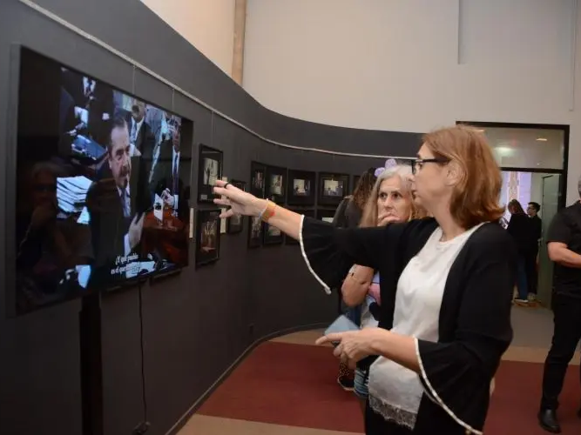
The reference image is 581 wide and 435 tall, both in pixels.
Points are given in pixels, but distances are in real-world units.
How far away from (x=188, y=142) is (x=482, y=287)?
152 centimetres

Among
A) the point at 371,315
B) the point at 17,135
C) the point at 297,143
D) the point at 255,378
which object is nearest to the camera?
the point at 17,135

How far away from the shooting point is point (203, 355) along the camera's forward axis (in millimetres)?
3942

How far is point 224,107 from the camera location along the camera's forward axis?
4.12 metres

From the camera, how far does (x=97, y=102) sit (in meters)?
1.64

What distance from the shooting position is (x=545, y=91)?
7775 millimetres

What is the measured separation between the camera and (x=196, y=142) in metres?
3.51

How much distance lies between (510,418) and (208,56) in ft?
15.9

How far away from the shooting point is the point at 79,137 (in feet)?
5.09

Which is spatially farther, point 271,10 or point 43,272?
point 271,10

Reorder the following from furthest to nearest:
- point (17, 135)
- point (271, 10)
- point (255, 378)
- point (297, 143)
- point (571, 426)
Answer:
point (271, 10) → point (297, 143) → point (255, 378) → point (571, 426) → point (17, 135)

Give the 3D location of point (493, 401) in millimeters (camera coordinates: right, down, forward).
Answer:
(1636, 1486, 4378)

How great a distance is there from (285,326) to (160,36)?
397 centimetres

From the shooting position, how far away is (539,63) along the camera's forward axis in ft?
25.6

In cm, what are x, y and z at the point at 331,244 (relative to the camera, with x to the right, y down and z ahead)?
(14, 9, 179)

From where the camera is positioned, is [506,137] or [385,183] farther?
[506,137]

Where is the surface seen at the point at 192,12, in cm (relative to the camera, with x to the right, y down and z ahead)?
(-100, -210, 554)

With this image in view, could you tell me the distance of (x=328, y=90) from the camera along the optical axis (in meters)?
7.83

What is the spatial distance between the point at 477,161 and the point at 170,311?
228cm

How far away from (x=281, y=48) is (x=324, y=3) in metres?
0.90

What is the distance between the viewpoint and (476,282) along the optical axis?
1362mm

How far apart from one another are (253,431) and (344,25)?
606cm

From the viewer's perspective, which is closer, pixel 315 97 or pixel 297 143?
pixel 297 143
